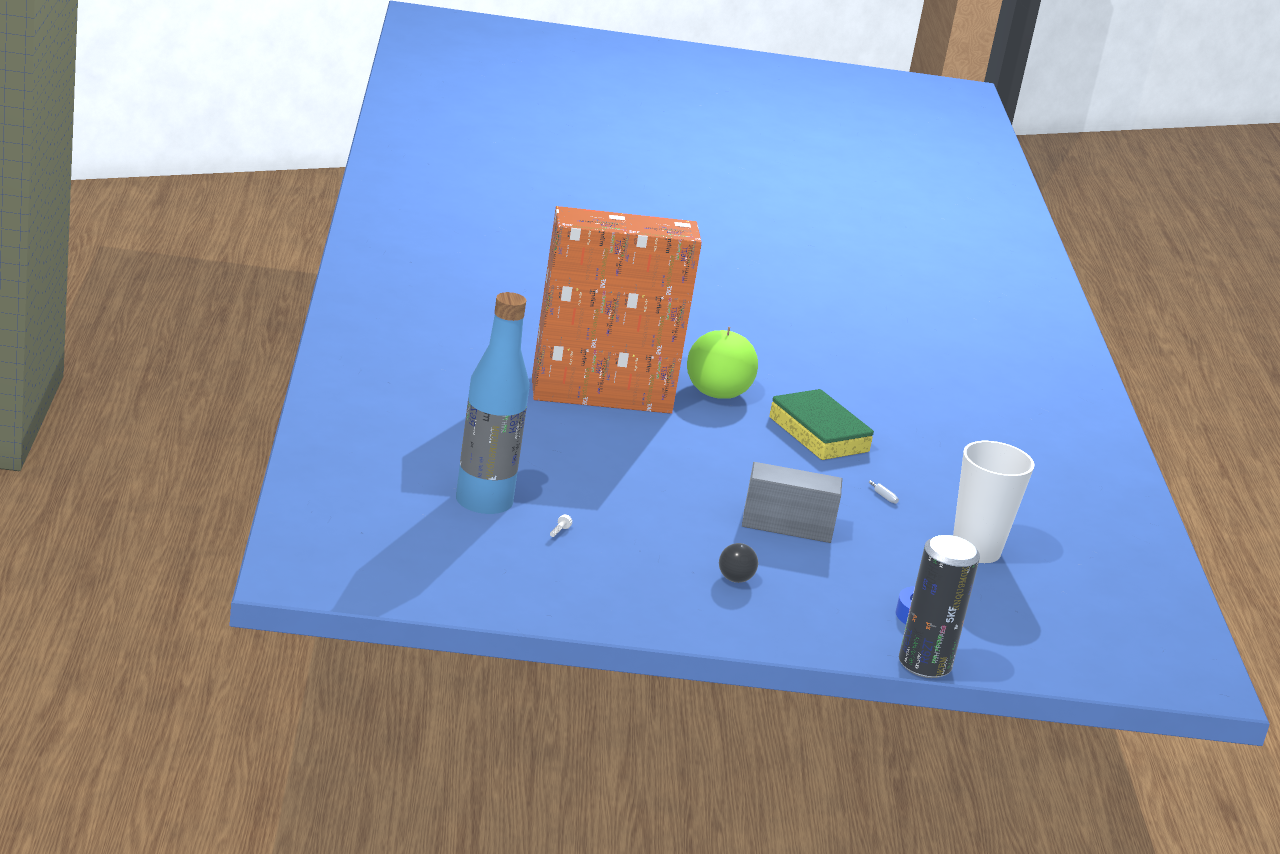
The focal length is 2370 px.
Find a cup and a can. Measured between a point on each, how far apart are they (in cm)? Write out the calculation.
Cup: at (990, 495), depth ≈ 244.8 cm
Can: at (939, 606), depth ≈ 223.9 cm
Difference in the image plane ≈ 12.7 cm
Depth difference = 244.8 - 223.9 = 20.9 cm
Total distance = sqrt(difference in the image plane^2 + depth difference^2) = sqrt(12.7^2 + 20.9^2) = 24.5 cm
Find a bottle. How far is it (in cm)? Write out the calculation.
Position in the image: (495, 415)
Edge pixels: (468, 399), (526, 406)
Apparent size = sqrt((526 - 468)^2 + (406 - 399)^2) = 58 px
Physical size ≈ 5.8 cm
Depth = focal length * physical size / apparent size = 2370 * 5.8 / 58 = 237.0 cm
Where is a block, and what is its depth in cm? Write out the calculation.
Position in the image: (792, 502)
Edge pixels: (747, 494), (837, 510)
Apparent size = sqrt((837 - 747)^2 + (510 - 494)^2) = 91 px
Physical size ≈ 9.5 cm
Depth = focal length * physical size / apparent size = 2370 * 9.5 / 91 = 247.4 cm
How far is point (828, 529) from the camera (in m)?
2.476
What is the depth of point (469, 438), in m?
2.405
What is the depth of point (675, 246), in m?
2.596
